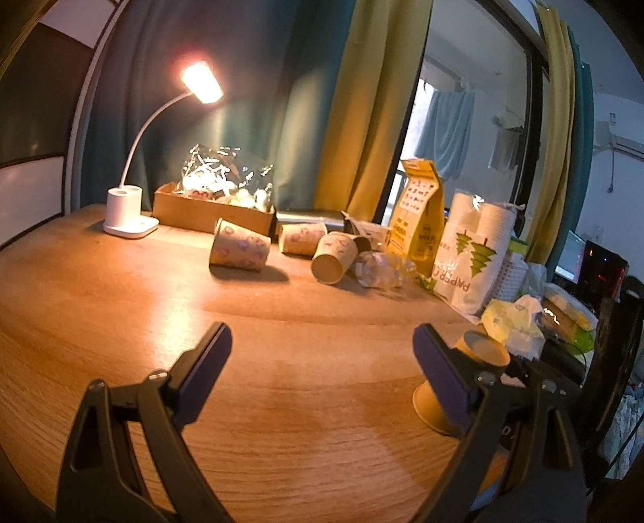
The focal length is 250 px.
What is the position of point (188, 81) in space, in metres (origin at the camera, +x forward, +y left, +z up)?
(0.267, 0.203, 0.280)

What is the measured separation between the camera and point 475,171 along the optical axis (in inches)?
66.01

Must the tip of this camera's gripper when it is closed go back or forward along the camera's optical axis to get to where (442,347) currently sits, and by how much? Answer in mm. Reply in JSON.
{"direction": "back", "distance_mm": 40}

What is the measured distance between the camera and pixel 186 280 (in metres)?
0.287

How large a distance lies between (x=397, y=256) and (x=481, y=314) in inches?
8.28

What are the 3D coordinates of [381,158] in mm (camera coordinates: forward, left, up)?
(553, -152, 251)

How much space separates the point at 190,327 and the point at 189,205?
30.7cm

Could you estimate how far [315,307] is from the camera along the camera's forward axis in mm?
325

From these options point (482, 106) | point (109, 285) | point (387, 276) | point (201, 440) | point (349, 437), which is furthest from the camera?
point (482, 106)

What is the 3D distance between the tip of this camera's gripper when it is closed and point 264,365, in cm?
10.4

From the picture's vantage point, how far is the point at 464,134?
129.4 centimetres

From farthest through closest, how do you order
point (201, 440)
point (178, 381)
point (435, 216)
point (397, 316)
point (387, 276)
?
point (435, 216) > point (387, 276) > point (397, 316) > point (201, 440) > point (178, 381)

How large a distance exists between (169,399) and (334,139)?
55.1cm

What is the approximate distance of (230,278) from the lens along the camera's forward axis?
33.1cm

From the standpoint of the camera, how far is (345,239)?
1.428ft

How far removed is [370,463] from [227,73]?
0.681 metres

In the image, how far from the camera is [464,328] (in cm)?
35.4

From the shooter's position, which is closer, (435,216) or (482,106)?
(435,216)

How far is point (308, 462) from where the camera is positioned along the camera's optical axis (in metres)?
0.124

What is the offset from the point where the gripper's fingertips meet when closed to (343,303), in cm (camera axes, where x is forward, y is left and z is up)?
(22.2, -3.4, -2.7)

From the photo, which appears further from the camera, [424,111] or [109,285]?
[424,111]

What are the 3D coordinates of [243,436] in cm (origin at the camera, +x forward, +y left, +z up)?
(13.0, 5.1, -11.8)

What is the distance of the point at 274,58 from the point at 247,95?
126mm

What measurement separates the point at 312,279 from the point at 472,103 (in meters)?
1.748

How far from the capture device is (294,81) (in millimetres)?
450

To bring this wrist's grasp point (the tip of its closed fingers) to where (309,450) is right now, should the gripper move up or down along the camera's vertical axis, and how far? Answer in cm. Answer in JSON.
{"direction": "down", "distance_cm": 9.5}

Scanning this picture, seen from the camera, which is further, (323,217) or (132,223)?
(323,217)
